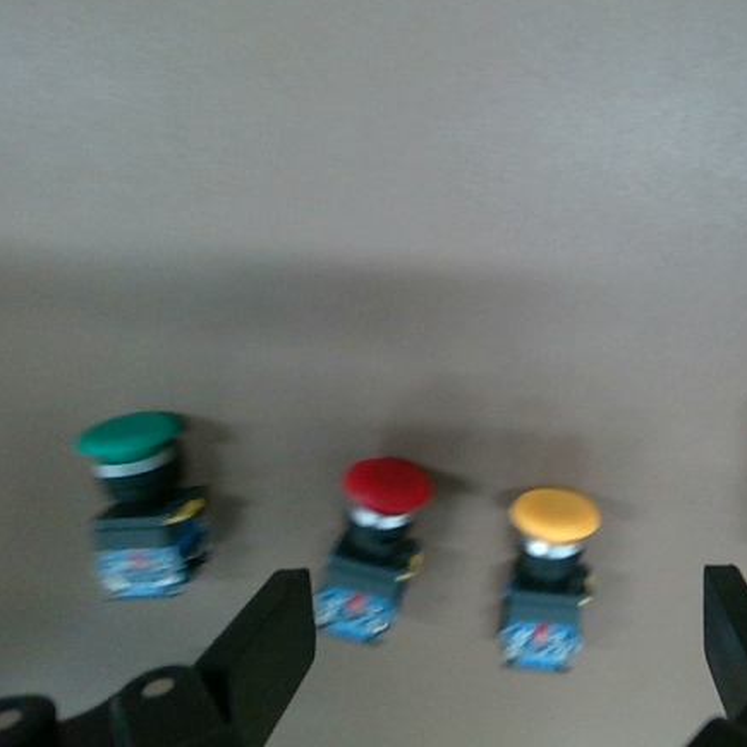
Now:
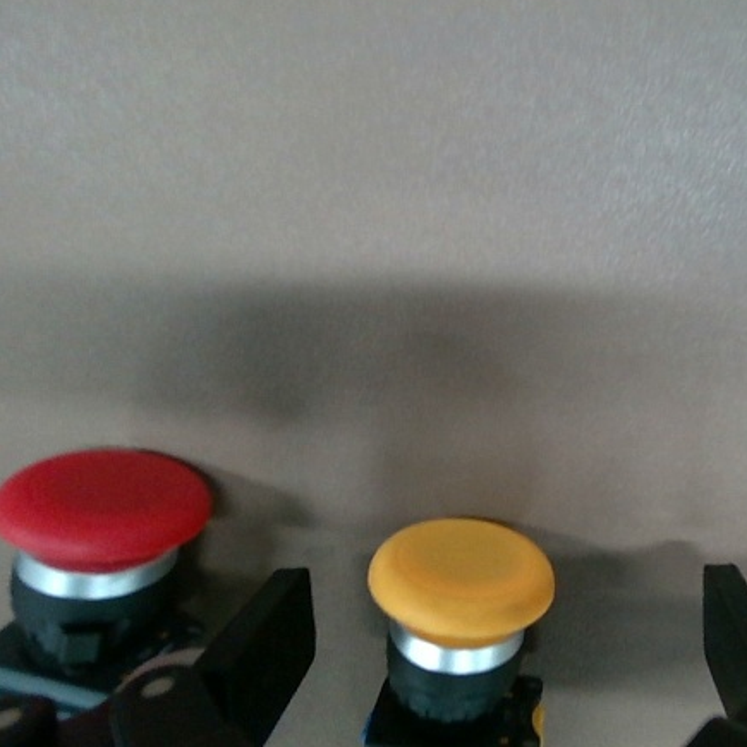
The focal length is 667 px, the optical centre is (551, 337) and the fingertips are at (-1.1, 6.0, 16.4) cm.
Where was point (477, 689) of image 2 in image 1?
[561, 566]
